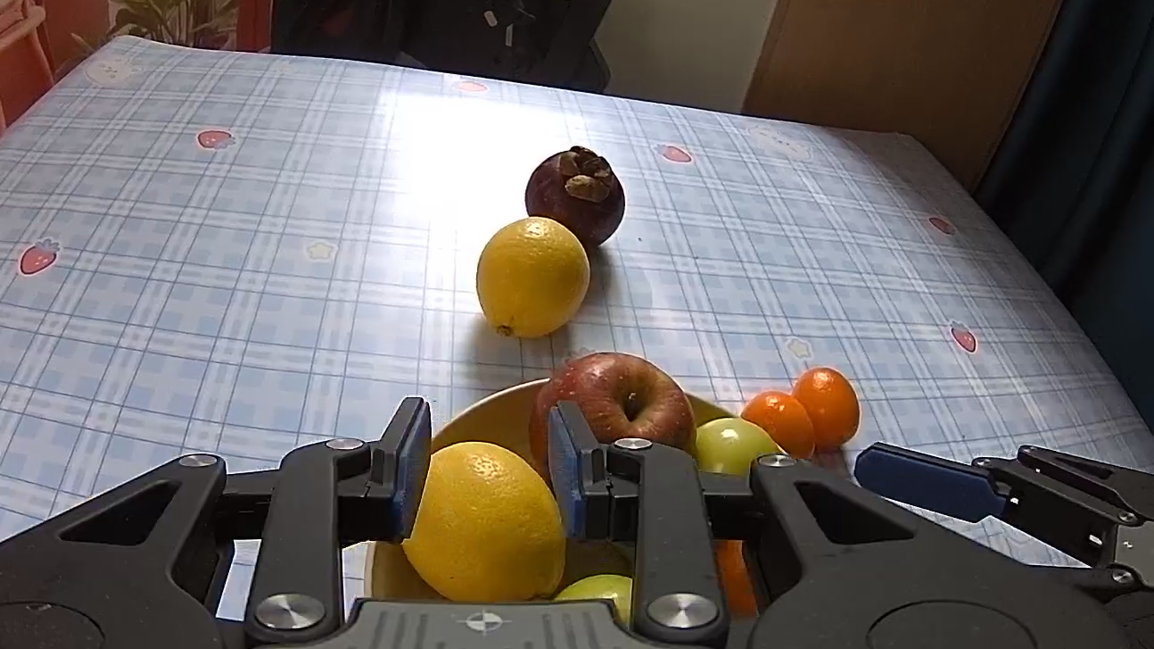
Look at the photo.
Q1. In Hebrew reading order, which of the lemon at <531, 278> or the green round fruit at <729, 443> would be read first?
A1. the green round fruit

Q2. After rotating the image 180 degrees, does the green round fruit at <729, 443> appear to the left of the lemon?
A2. yes

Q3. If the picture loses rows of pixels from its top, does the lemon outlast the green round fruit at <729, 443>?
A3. no

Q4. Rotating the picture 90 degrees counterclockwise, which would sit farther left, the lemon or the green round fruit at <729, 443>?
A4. the lemon

